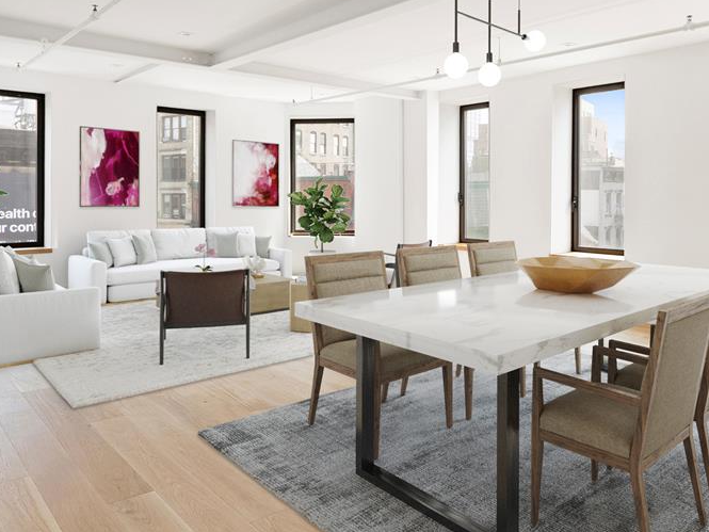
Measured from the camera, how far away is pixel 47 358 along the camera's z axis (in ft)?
15.8

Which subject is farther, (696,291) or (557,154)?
(557,154)

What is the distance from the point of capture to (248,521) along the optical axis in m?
2.39

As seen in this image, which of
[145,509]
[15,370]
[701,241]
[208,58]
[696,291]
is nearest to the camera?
[145,509]

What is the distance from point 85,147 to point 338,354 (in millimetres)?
5915

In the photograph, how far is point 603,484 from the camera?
8.57ft

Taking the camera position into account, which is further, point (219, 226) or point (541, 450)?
point (219, 226)

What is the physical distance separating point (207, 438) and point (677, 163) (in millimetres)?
4918

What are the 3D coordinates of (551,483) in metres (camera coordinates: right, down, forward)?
(0.84, 0.92, 2.64)

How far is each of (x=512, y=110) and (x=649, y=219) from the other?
2082 millimetres

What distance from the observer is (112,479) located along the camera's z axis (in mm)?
2762

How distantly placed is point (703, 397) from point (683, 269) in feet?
5.69

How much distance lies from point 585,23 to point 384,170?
3903mm

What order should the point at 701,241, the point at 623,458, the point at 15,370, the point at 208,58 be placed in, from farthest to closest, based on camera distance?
the point at 208,58
the point at 701,241
the point at 15,370
the point at 623,458

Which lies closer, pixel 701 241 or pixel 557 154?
pixel 701 241

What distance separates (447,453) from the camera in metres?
2.96

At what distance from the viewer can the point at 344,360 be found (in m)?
3.15

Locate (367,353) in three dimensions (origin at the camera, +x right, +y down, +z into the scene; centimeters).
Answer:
(6, 37, 266)

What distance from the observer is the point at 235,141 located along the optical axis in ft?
29.6

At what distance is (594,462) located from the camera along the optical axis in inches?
98.7

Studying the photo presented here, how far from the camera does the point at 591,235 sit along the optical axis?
6.94m

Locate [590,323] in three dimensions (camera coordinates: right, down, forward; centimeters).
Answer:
(85, 21, 225)

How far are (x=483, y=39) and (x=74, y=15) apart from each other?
11.5 feet
